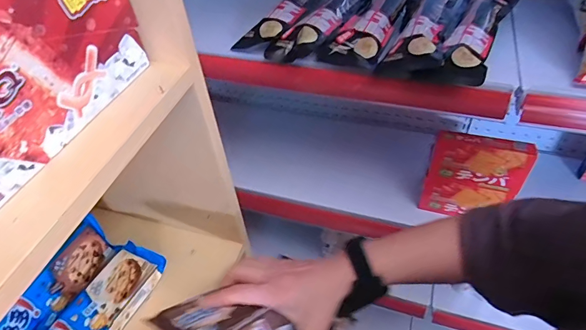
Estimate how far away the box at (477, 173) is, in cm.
67.0
